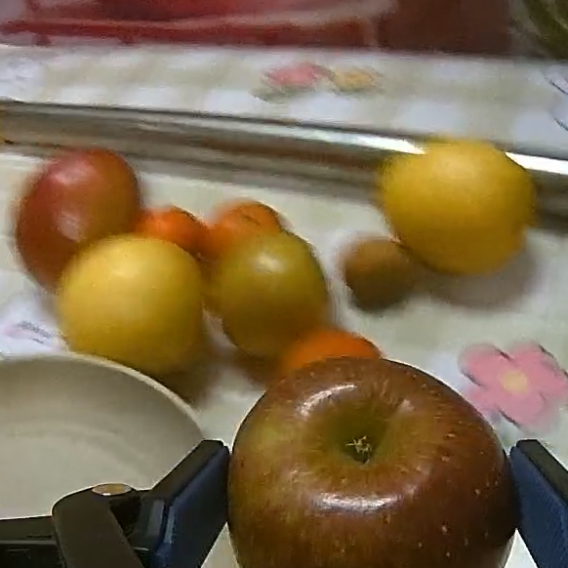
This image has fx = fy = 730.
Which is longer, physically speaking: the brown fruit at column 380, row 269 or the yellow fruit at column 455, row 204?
the yellow fruit
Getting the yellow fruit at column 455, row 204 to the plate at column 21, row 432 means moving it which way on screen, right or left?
left
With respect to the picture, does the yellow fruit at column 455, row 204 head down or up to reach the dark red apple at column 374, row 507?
down
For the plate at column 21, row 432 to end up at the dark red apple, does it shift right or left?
right
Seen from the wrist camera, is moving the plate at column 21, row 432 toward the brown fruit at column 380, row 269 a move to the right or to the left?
right
